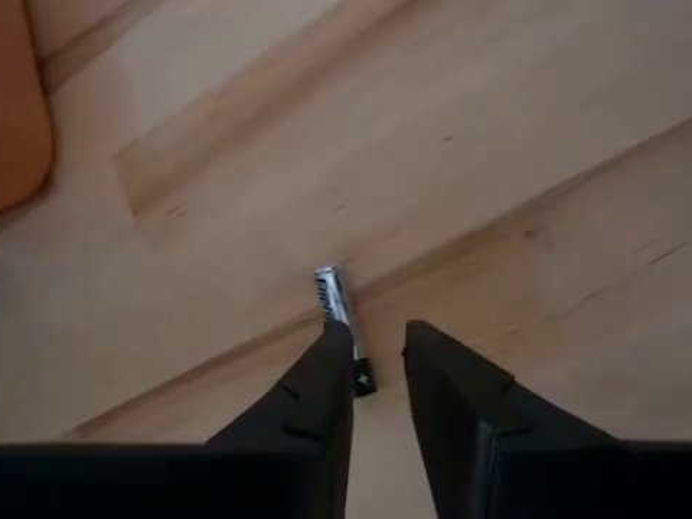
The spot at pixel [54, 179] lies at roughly 8in from the camera.
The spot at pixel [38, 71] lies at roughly 8in from the camera.
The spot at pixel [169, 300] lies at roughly 7in from the camera.
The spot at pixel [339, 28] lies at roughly 6in from the camera.
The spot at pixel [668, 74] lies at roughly 5in from the camera.
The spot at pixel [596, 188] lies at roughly 6in from the camera.
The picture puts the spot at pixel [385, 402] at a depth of 6in.
